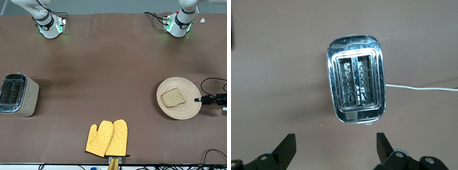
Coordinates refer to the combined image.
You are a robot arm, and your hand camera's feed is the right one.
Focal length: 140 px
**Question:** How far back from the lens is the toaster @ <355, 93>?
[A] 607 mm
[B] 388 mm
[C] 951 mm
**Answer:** B

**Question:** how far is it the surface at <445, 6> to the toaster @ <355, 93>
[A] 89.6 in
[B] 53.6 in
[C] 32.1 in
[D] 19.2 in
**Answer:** D

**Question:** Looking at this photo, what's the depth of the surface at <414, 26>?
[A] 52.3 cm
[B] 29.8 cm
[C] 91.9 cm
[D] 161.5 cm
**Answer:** A

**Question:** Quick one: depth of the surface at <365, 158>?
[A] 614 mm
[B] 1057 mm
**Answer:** A

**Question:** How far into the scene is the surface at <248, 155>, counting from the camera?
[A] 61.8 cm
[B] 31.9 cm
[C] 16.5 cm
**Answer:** A

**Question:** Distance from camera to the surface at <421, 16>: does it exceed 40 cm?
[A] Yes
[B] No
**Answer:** A

